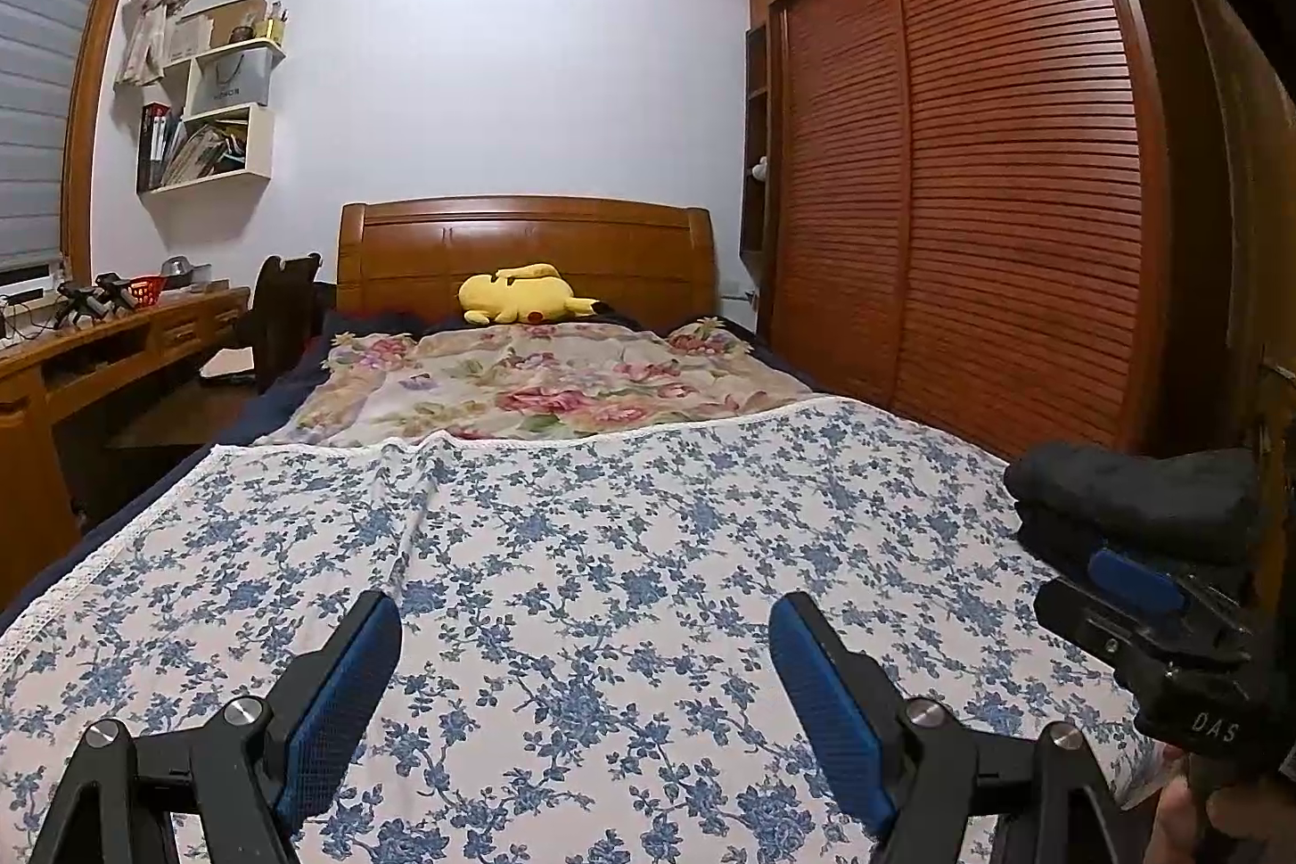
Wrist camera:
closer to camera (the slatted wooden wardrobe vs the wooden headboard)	the slatted wooden wardrobe
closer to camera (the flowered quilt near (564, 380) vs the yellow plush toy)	the flowered quilt
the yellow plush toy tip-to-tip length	0.39 metres
